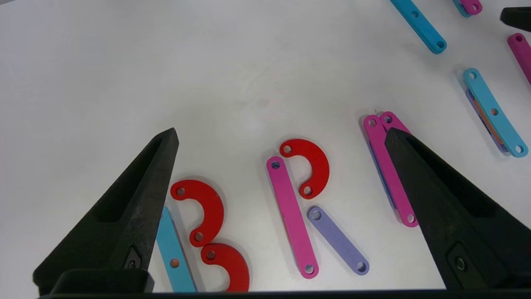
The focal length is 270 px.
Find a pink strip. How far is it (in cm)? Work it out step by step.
Position in the image: (279, 177)
Endpoints: (272, 157), (311, 277)
Span in pixels = √((311 − 272)² + (277 − 157)²) = 126 px
Physical span ≈ 13.1 cm
Depth = focal length × physical span ÷ span in pixels = 270 × 13.1 ÷ 126 = 28.1 cm
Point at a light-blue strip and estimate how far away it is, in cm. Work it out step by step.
Position in the image: (179, 275)
Endpoints: (162, 255), (182, 248)
Span in pixels = √((182 − 162)² + (255 − 248)²) = 21 px
Physical span ≈ 2.0 cm
Depth = focal length × physical span ÷ span in pixels = 270 × 2.0 ÷ 21 = 25.7 cm
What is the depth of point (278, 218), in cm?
29.0
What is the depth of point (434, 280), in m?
0.288
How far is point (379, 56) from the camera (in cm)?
33.4
